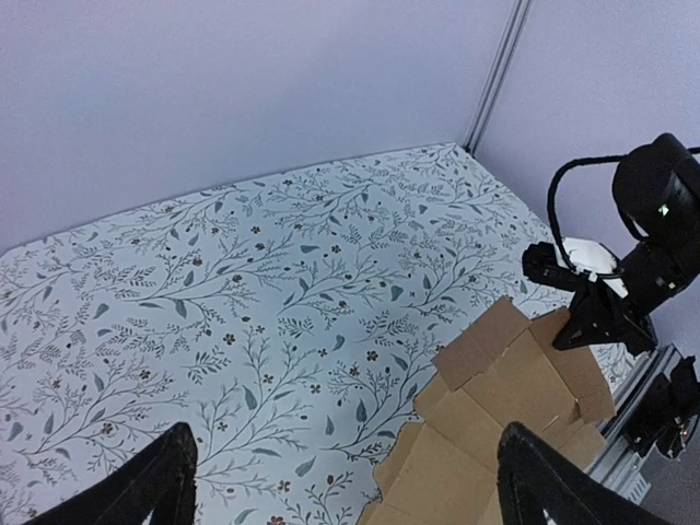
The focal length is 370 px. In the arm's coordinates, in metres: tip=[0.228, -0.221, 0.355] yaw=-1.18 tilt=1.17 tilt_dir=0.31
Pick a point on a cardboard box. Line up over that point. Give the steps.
Cardboard box: pixel (501, 374)
Where the gripper would land: (293, 510)
Error right in the image ≈ 0.191 m
Error up in the image ≈ 0.117 m
Image right, in the arm's axes = (cos(yaw), sin(yaw)) = (cos(-1.18), sin(-1.18)) = (0.381, -0.925)
Image up, in the arm's axes = (-sin(yaw), cos(yaw)) = (0.925, 0.381)
Move = error right × image right + error up × image up = 0.191 × (0.381, -0.925) + 0.117 × (0.925, 0.381) = (0.181, -0.132) m
New position = tip + move = (0.228, -0.221) + (0.181, -0.132) = (0.409, -0.353) m
Length of the move = √(0.181² + (-0.132)²) = 0.224 m
Lined up before the move (within 0.02 m)? 0.224 ≥ 0.02, so no
